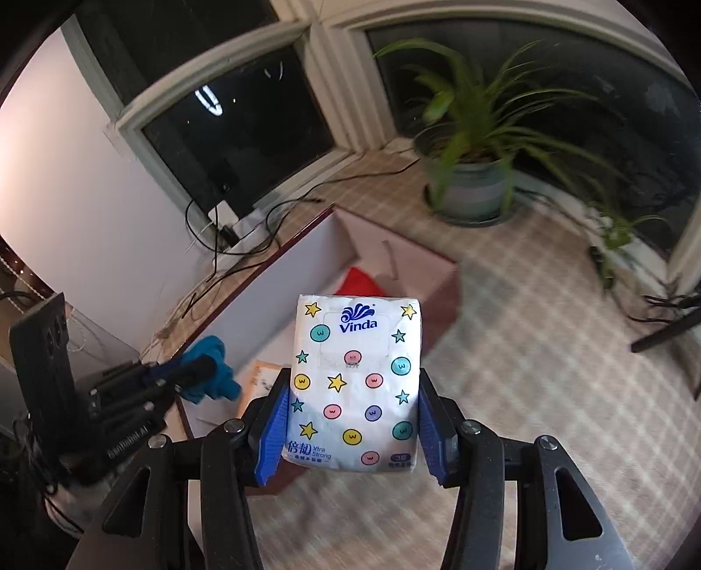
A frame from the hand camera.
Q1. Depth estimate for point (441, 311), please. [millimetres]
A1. Somewhere near 254mm.

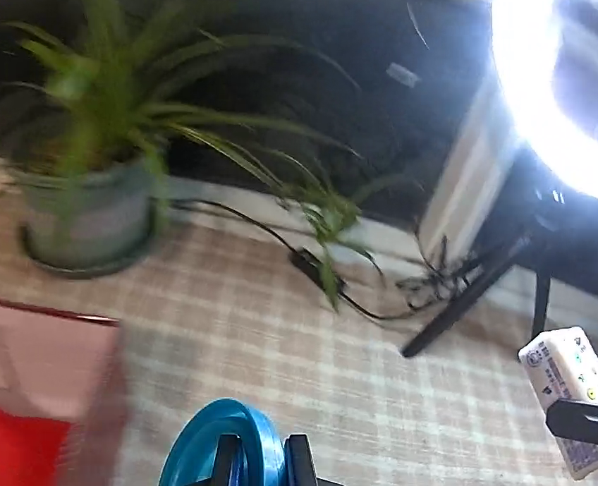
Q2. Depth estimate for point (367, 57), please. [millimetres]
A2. Somewhere near 419mm.

